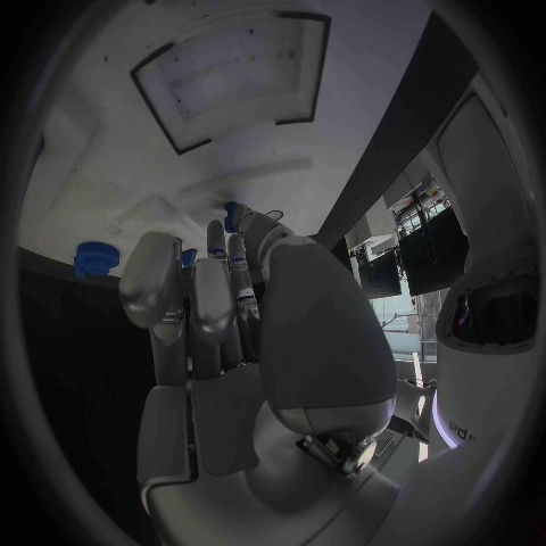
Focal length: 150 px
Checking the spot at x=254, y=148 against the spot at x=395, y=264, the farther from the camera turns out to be the spot at x=395, y=264.
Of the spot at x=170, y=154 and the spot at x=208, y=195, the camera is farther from the spot at x=208, y=195.
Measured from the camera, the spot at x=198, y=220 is 139 mm away.
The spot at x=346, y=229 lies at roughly 295 mm from the camera.
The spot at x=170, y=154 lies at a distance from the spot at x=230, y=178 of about 46 mm.
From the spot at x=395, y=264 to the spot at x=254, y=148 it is 1718 mm.
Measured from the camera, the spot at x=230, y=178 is 105 mm away.
